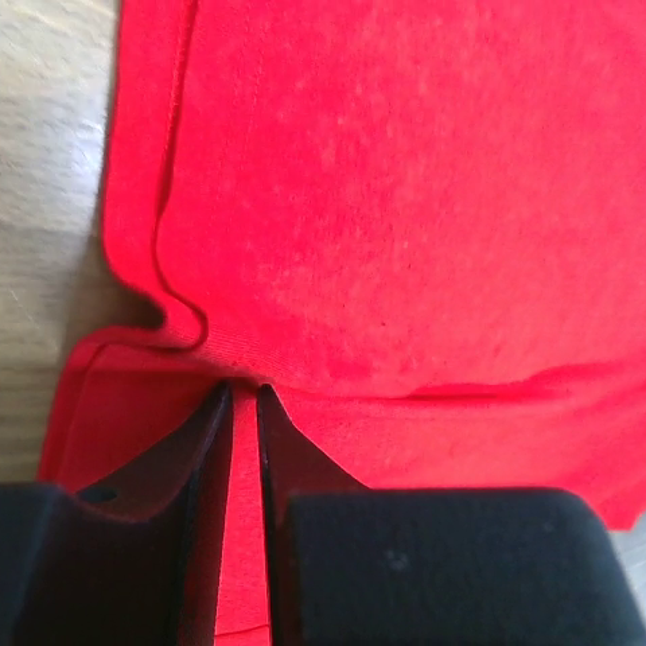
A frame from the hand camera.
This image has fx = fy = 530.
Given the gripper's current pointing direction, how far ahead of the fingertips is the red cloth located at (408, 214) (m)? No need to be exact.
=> 0.06 m
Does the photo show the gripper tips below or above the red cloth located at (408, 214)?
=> Below
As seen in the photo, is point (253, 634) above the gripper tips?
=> No
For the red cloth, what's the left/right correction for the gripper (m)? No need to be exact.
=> Right by 0.05 m
